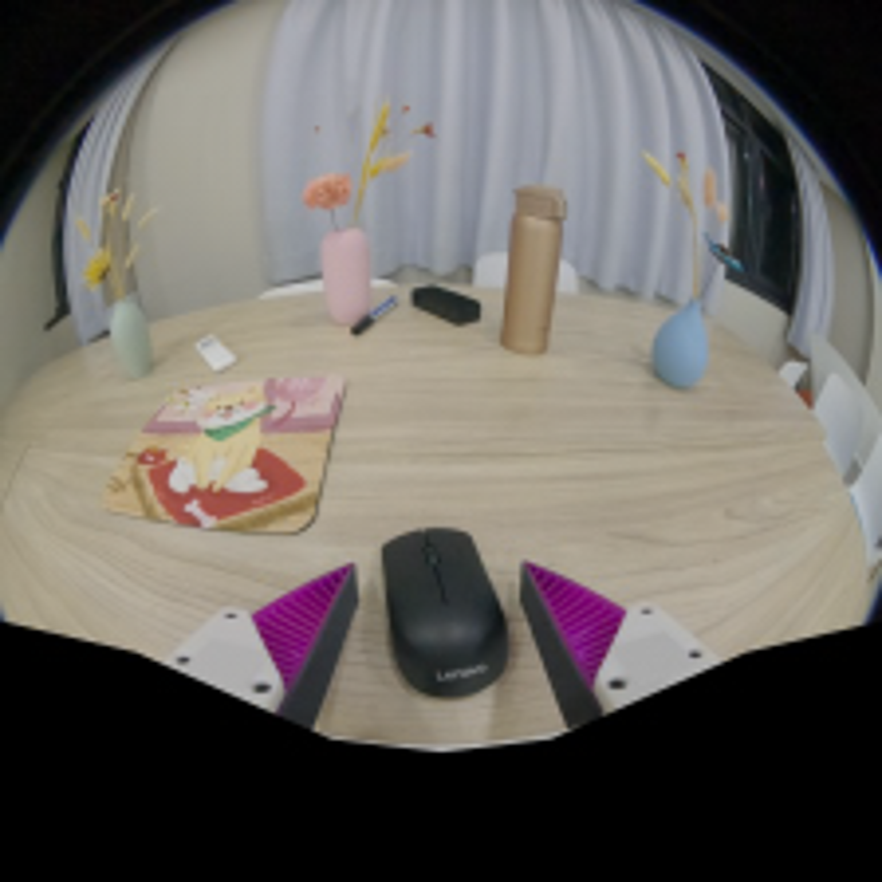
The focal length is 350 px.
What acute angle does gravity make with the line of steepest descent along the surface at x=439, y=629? 83 deg
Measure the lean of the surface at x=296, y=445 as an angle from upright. 89 deg
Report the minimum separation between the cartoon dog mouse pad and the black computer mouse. 67mm
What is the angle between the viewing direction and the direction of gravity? 49 deg
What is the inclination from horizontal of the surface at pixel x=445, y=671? 34 deg
